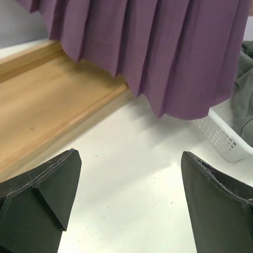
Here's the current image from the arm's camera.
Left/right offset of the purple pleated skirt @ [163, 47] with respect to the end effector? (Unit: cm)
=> right by 4.5 cm
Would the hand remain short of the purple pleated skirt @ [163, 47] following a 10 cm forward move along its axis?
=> yes
